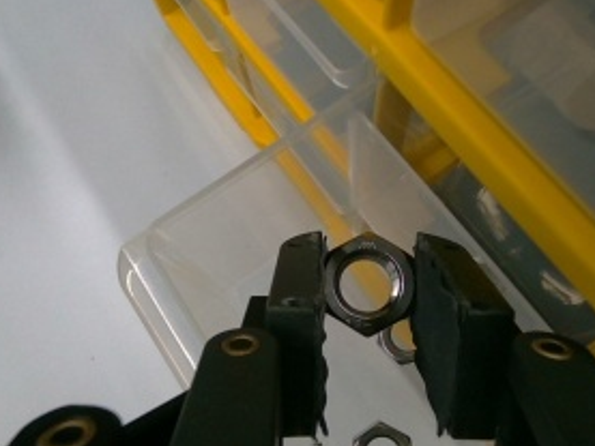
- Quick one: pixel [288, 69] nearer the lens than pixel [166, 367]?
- Yep
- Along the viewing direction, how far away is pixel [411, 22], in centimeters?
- Around 11.4 centimeters
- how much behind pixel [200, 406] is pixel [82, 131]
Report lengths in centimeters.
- Around 31.3 centimeters
